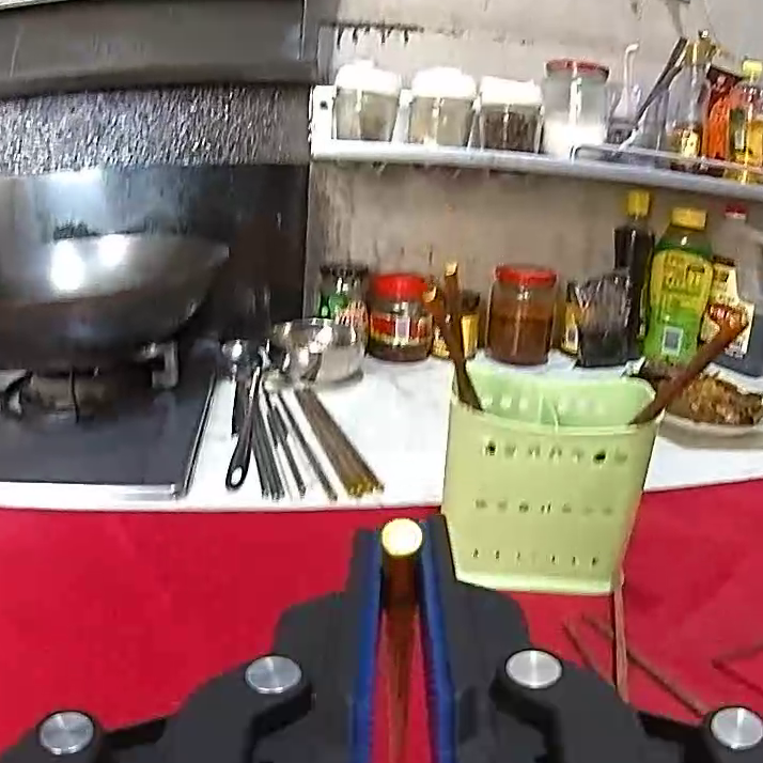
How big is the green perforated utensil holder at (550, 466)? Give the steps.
Actual span ≈ 15.8 cm
Edge pixels: (538, 591), (557, 376)
Apparent span = sqrt((557 - 538)^2 + (591 - 376)^2) = 216 px
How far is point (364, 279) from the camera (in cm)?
88.0
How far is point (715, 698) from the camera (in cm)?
33.6
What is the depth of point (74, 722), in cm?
6.5
